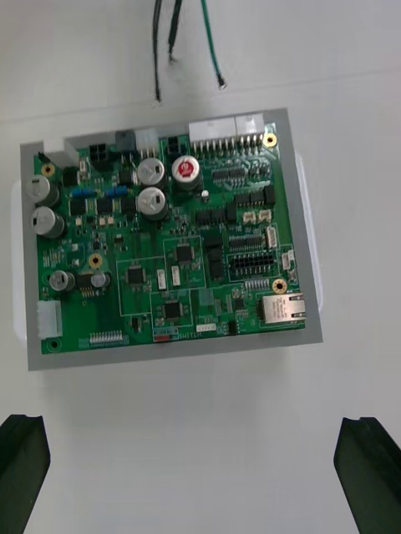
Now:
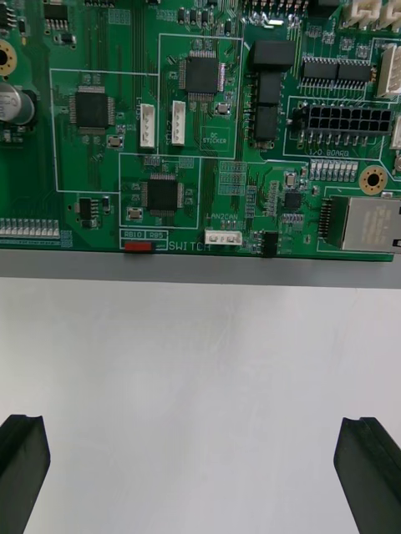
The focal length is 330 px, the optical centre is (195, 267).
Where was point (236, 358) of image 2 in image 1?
[260, 441]
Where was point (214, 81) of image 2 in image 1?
[190, 255]
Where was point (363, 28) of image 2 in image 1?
[253, 223]
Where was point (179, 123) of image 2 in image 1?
[176, 275]
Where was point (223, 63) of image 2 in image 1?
[193, 247]
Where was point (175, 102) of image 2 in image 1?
[172, 266]
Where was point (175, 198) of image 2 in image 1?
[178, 311]
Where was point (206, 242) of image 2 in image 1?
[198, 331]
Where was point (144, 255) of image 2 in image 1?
[167, 343]
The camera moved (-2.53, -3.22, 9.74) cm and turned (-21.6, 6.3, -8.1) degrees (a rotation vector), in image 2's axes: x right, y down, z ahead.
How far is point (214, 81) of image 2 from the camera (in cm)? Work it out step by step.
Match in image 1: (190, 255)
Lens distortion: small
With the camera's turn undone = (190, 255) rotated by (21.6, -6.3, 8.1) degrees = (162, 118)
Shift in x = 162 − 214 = -52 px
Pixels from centre = 162 − 195 = -33 px
Depth = (focal length × move right − pixels from centre × move ahead) ÷ shift = (330 × (-2.53) − (-33) × 9.74) ÷ (-52) = (-834.9 − (-321.42)) ÷ (-52) = -513.48 ÷ (-52) = 9.9 cm
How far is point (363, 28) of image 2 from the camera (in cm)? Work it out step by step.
Match in image 1: (253, 223)
Lens distortion: too large to triangulate
Depth by eye ≈ 9.8 cm
